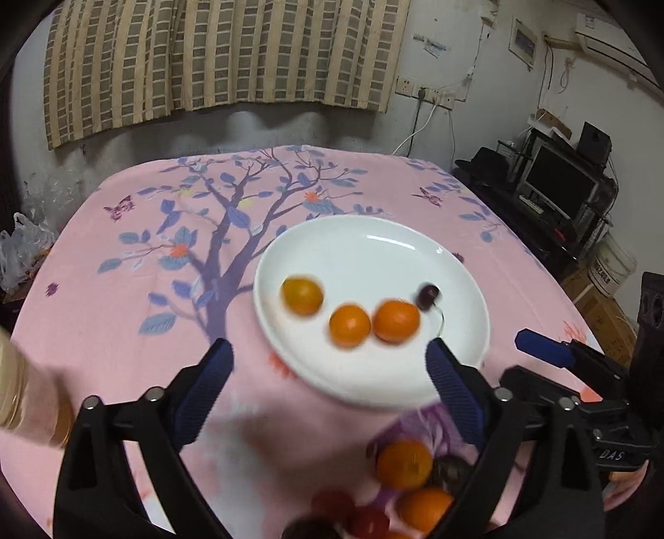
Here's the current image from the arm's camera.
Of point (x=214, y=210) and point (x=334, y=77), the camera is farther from point (x=334, y=77).
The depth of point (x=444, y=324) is 26.4 centimeters.
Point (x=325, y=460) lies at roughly 15.7 centimeters from the camera.
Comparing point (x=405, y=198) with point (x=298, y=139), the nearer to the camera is point (x=405, y=198).
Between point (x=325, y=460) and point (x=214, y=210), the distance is 35.3 centimeters.
